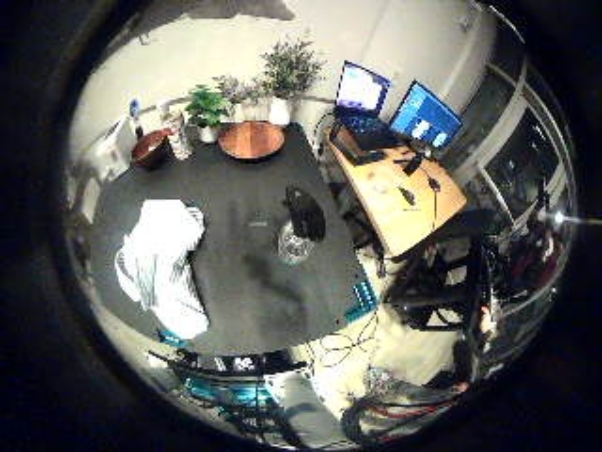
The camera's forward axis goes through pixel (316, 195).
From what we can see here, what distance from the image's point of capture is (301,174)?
525mm

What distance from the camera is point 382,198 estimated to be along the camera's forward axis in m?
0.577

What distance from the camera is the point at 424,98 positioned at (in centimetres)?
66.2

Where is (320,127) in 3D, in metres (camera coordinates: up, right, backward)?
(0.407, 0.007, -0.856)

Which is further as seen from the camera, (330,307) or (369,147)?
(369,147)

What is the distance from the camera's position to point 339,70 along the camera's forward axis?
0.598 meters

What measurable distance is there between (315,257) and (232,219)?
24.7 cm

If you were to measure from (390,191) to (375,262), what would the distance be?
89.3 centimetres

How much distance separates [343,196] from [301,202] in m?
0.659

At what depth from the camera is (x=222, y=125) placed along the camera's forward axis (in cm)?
57.8

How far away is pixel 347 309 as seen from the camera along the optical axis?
0.929 feet

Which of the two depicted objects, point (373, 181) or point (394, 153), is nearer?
point (373, 181)

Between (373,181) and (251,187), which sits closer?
(251,187)

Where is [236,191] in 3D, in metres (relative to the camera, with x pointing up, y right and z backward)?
(0.000, -0.261, -0.401)

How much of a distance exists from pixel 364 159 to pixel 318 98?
0.420 metres

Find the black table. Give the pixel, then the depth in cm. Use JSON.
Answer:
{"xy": [243, 189], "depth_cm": 41.4}

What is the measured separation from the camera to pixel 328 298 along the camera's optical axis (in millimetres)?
292

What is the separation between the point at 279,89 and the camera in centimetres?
48.8
